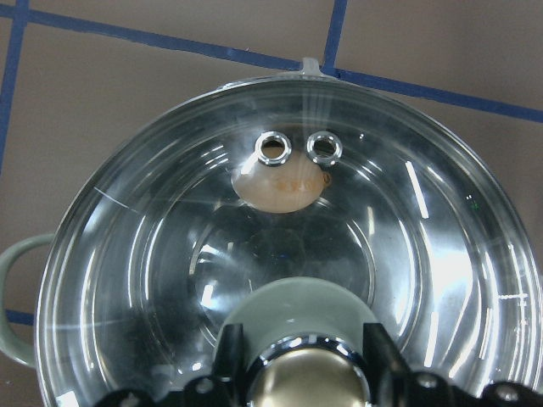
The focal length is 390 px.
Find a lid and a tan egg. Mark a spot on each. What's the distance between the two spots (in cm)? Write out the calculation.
Lid: at (268, 180), depth ≈ 25.1 cm
Tan egg: at (285, 188), depth ≈ 25.4 cm
Difference in the image plane ≈ 1.2 cm
Depth difference = 25.4 − 25.1 = 0.3 cm
Distance = √(difference in the image plane² + depth difference²) = √(1.2² + 0.3²) = 1.2 cm
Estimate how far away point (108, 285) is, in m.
0.208
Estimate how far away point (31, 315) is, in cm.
31.2
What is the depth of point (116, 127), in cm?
30.6
